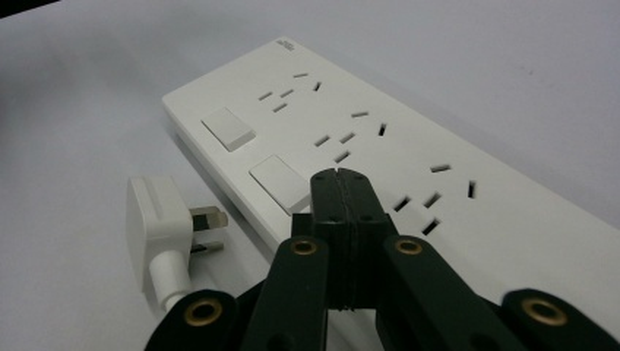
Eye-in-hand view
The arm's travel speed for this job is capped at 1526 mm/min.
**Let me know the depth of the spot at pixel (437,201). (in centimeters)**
11

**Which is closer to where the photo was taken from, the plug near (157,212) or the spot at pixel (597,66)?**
plug near (157,212)

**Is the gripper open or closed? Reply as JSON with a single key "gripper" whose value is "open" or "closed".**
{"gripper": "closed"}

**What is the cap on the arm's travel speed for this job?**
The arm's travel speed is capped at 1526 mm/min.

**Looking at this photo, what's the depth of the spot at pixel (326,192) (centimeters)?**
9

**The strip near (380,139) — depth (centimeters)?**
13

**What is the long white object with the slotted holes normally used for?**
It is used to supply electricity to several plugged-in devices at once.

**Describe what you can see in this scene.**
A white power strip with several slotted sockets and rocker switches lies on a pale surface. A white plug with metal prongs and a cord rests beside it on the left. A black gripper with brass-coloured rings at its joints reaches in from the bottom of the view.

